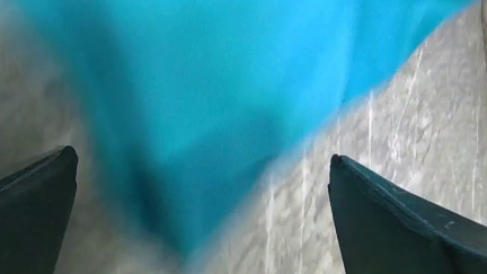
Input: My fingers vs the cloth seen at (211, 10): how far apart, left to right?
Output: 0.2 cm right
